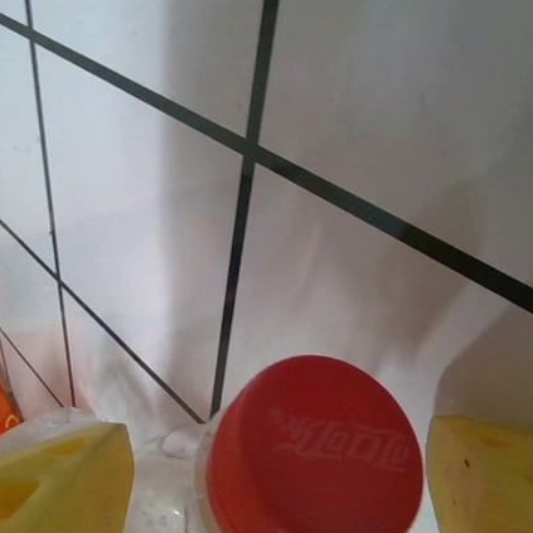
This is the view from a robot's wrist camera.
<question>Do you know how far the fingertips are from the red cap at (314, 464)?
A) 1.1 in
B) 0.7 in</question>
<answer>A</answer>
